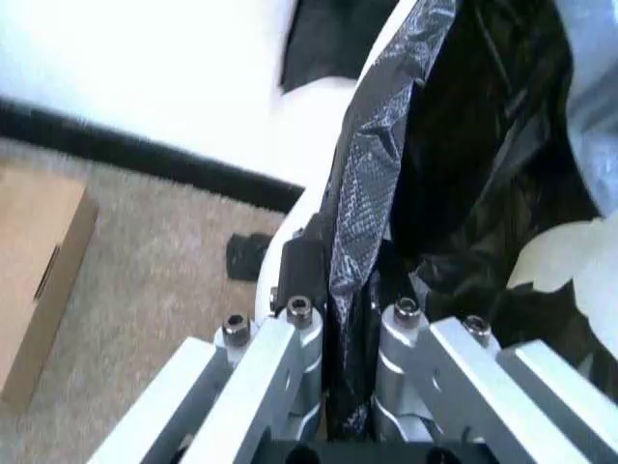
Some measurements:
Calculate the distance from the garbage bag near [372, 202] to point [105, 316]. (in m) Leave out the unit. -> 0.382
Calculate the distance from point [147, 176] to point [312, 347]. (in m) Leave out the unit. -> 0.459
Calculate the distance from point [81, 83] to point [48, 346]. (in m) Leave out the unit. -> 0.232
Calculate the distance from point [159, 65] to point [254, 230]. (in m) Leave out the unit. -> 0.216
point [147, 176] further from lens than the garbage bag near [372, 202] -> yes
